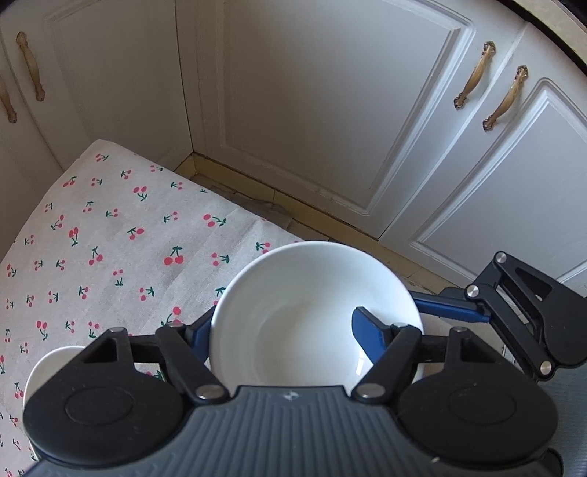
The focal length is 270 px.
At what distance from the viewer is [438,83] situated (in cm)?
34.3

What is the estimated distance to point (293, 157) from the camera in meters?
0.660

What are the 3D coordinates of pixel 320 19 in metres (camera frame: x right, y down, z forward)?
(0.050, -0.384, 0.342)

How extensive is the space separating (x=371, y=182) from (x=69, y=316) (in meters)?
0.609

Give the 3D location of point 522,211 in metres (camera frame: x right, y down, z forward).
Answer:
(0.474, -0.071, 0.409)

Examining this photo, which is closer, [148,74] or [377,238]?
[148,74]

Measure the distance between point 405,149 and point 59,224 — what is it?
0.562 m

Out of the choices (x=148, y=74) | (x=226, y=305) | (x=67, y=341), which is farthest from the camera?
(x=148, y=74)

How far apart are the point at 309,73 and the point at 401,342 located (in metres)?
0.515

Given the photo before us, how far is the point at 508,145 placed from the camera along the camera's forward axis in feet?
1.107

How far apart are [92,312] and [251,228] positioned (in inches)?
5.59

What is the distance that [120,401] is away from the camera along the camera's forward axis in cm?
5.0

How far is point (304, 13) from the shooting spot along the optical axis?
0.341 m

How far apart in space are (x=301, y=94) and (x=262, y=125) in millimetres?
149

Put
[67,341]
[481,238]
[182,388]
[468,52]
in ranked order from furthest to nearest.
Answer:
[481,238]
[468,52]
[67,341]
[182,388]

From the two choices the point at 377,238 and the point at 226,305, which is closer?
the point at 226,305

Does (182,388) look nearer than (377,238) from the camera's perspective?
Yes

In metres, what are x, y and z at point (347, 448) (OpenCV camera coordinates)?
(0.011, 0.040, 0.043)

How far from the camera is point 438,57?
1.004ft

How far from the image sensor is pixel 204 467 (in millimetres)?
36

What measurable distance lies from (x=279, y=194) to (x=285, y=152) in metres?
0.161

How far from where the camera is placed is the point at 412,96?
0.390 m

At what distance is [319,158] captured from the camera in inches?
24.50
